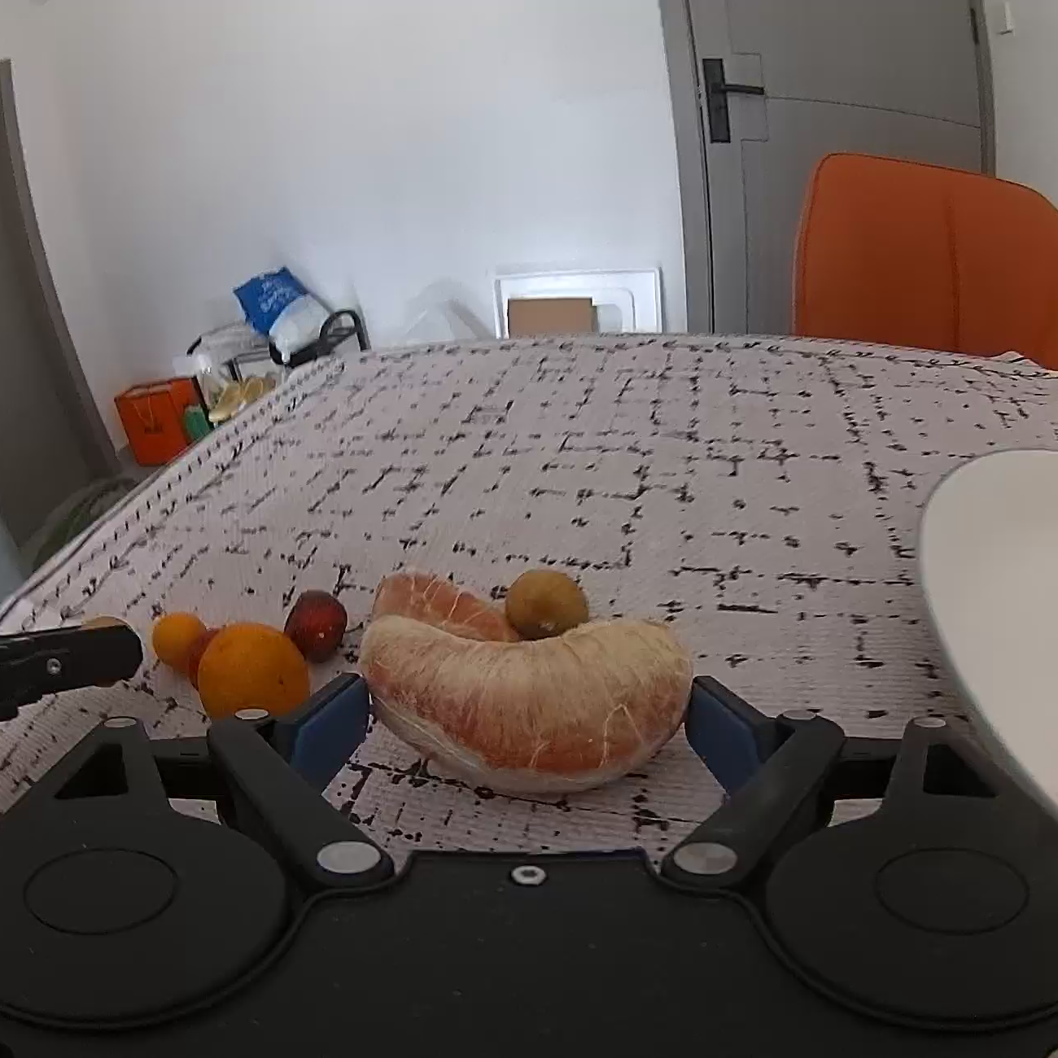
Input: Seen from in front of a backlit sign showing this photo, does the brown-green fruit at <546, 603> appear to the right or left of the orange chair at <951, 261>?
Output: left
Input: Seen from in front of a backlit sign showing this photo, does the large pomelo segment at <528, 697> appear to the right or left of the orange chair at <951, 261>?
Output: left
Input: Scanning upward from the bottom edge of the image, which of the orange chair at <951, 261> or the brown-green fruit at <546, 603> do you hit last?
Output: the orange chair
Input: In a camera frame with z pointing forward, is the z-offset from the large pomelo segment at <528, 697> to the orange chair at <951, 261> negative or positive?
Output: positive
Input: To centre the white plate at <1025, 587> in the next shot, should the wrist yaw left or right?
Output: right
Input: If the camera focused exactly on the brown-green fruit at <546, 603>, would the large pomelo segment at <528, 697> be blurred because it lies behind the focus or in front of the focus?
Output: in front of the focus
